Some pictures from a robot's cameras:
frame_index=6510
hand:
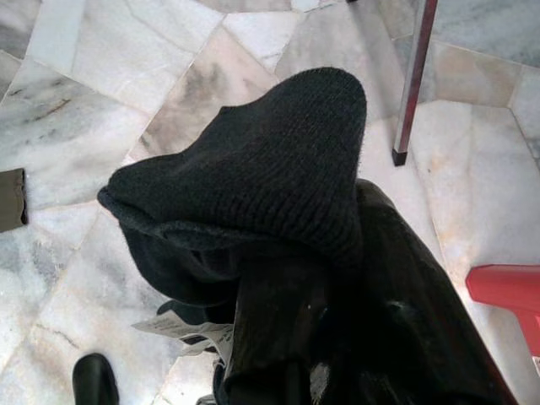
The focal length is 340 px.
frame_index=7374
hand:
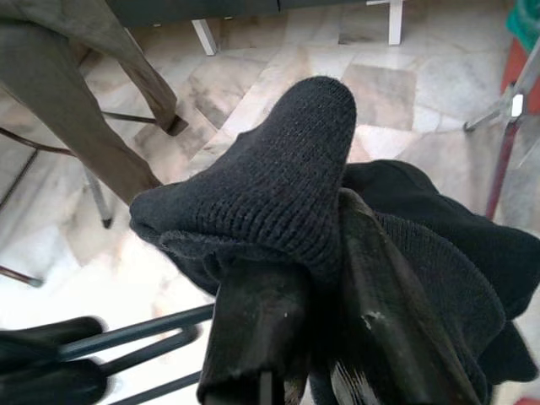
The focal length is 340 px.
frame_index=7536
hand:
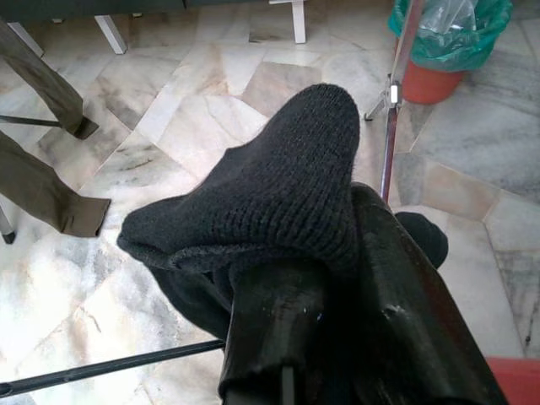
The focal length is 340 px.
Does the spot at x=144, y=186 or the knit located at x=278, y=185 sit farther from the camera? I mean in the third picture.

spot at x=144, y=186

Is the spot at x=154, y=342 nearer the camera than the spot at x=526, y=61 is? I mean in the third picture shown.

Yep

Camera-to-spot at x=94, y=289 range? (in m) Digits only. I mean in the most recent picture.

0.92

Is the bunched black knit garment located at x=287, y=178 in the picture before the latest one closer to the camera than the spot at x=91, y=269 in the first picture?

Yep

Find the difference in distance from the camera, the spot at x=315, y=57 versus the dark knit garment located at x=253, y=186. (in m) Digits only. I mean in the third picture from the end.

0.73

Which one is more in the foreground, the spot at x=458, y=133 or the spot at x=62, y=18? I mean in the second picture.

spot at x=62, y=18

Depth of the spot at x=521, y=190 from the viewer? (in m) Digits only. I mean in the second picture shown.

0.86

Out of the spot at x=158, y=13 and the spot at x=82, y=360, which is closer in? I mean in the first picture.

spot at x=82, y=360

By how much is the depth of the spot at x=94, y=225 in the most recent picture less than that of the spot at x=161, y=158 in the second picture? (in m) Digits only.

0.23

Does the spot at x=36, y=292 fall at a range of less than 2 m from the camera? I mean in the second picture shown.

Yep

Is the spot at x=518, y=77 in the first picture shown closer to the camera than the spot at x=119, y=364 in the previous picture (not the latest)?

Nope

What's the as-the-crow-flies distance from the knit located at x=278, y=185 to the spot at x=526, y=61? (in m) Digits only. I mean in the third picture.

1.41

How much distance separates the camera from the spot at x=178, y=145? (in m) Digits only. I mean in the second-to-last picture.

1.25

